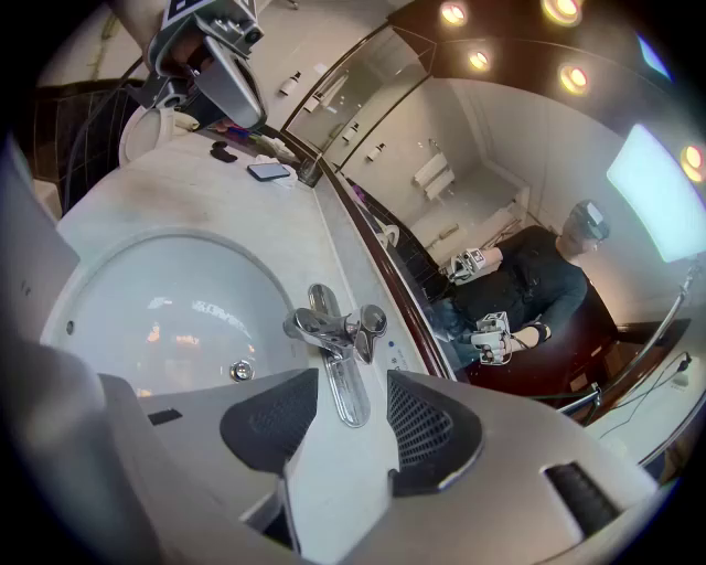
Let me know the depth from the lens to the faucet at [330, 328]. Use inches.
Roughly 8.3 inches.
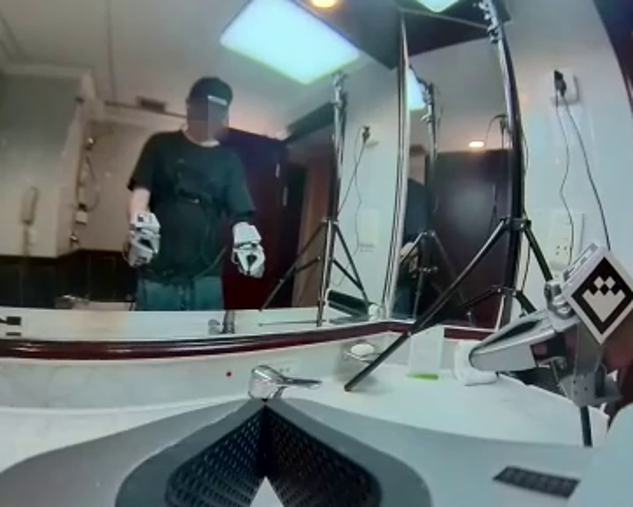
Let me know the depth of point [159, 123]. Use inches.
Roughly 69.2 inches.
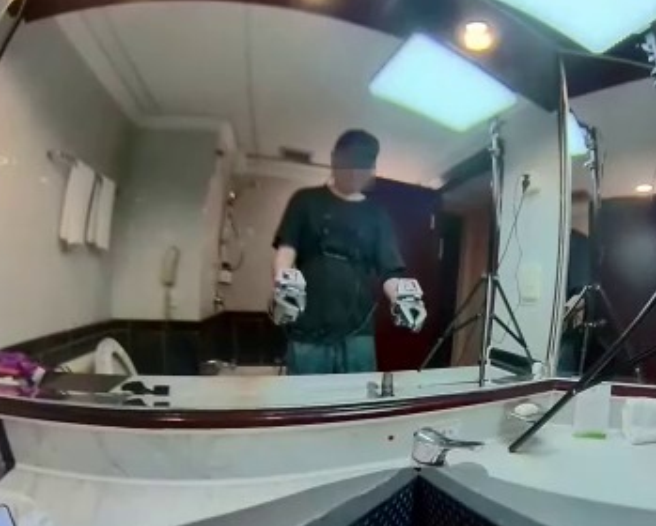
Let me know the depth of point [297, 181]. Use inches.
Roughly 90.4 inches.
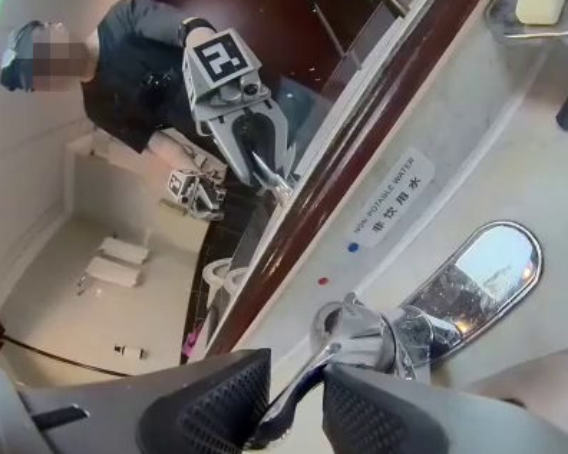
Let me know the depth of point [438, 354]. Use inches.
Roughly 5.2 inches.
